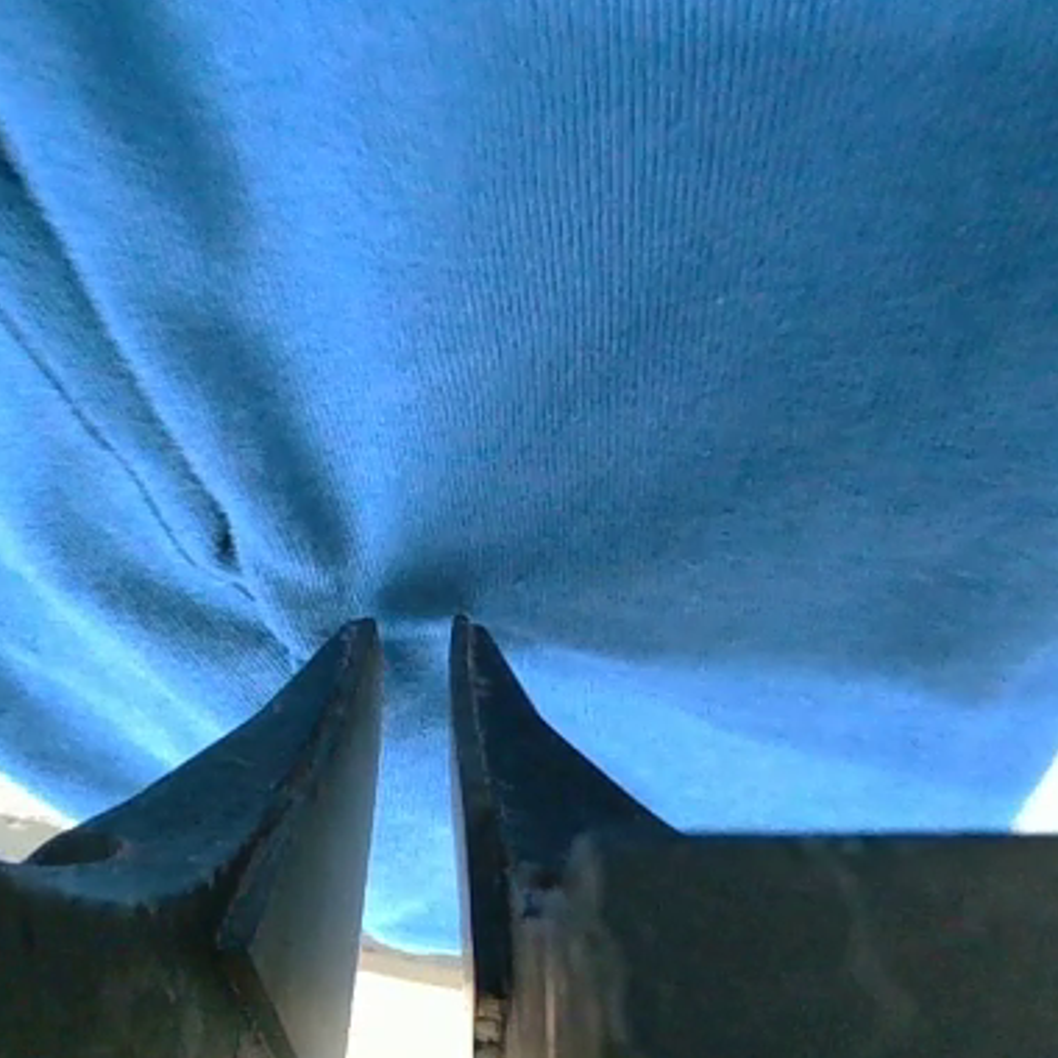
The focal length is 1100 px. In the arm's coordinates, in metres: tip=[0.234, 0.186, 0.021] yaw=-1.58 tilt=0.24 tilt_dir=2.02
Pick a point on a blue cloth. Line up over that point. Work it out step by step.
Blue cloth: at (655, 210)
Spot straight below the gripper: (414, 635)
Offset right in the image ≈ 0.022 m
Offset up in the image ≈ 0.073 m
Image right, in the arm's axes = (cos(yaw), sin(yaw)) = (cos(-1.58), sin(-1.58)) = (-0.009, -1.000)
Image up, in the arm's axes = (-sin(yaw), cos(yaw)) = (1.000, -0.009)
Move = offset right × image right + offset up × image up = 0.022 × (-0.009, -1.000) + 0.073 × (1.000, -0.009) = (0.073, -0.023) m
Target = tip + move = (0.234, 0.186) + (0.073, -0.023) = (0.307, 0.163) m
Distance to move = √(0.073² + (-0.023)²) = 0.077 m
Lined up before moving (within 0.02 m)? 0.077 ≥ 0.02, so no
